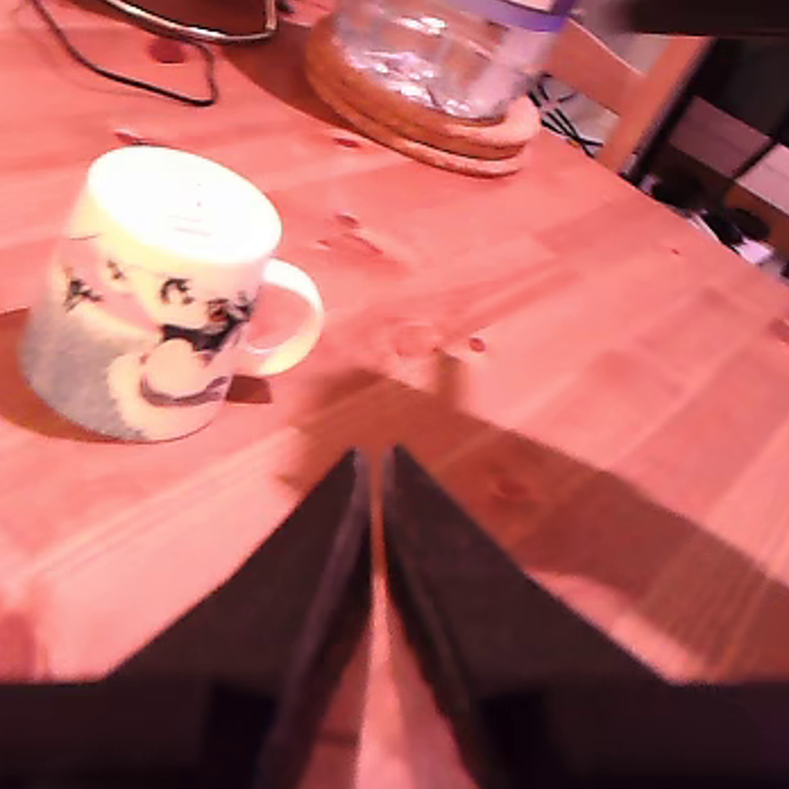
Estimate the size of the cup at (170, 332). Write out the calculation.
Real size: about 10.8 cm
Edges: (127, 438), (235, 176)
Size in the image = sqrt((235 - 127)^2 + (438 - 176)^2) = 283 px
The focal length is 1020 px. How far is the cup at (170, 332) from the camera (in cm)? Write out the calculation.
Distance from the camera = focal length * real size / size in the image = 1020 * 10.8 / 283 = 38.9 cm
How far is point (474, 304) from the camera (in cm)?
57.1
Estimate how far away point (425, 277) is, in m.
0.573
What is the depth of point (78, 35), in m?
0.658
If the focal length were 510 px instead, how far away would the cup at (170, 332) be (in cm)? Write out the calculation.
Distance from the camera = focal length * real size / size in the image = 510 * 10.8 / 283 = 19.5 cm
